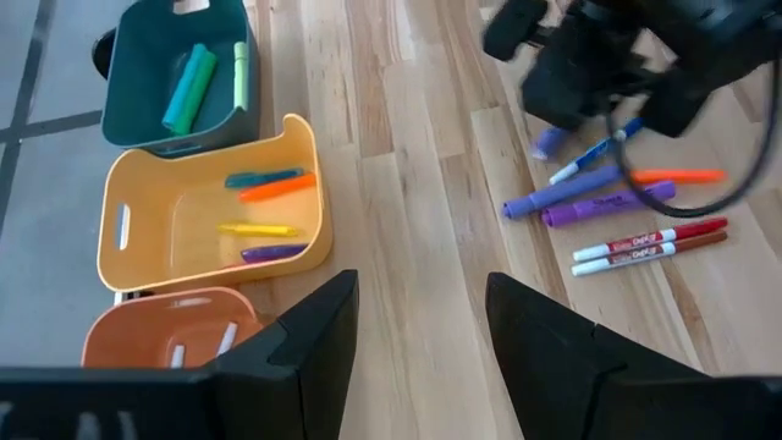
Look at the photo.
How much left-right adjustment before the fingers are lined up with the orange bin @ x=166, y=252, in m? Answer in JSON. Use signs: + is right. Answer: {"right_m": -0.251}
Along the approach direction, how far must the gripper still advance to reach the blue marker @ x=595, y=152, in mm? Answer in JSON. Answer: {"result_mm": 303}
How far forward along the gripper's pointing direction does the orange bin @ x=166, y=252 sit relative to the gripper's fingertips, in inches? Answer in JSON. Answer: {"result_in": 11.1}
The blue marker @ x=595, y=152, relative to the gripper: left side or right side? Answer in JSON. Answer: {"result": "right"}
